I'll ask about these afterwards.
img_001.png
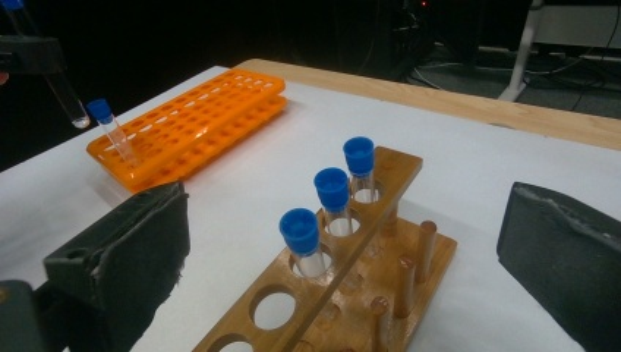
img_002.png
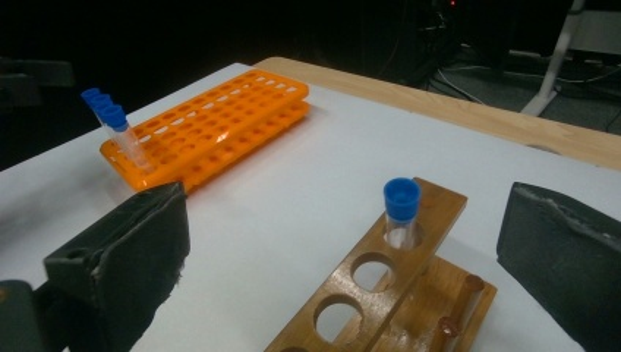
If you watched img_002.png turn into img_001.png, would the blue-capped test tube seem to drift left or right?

left

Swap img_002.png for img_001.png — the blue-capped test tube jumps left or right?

left

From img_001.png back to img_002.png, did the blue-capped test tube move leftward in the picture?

no

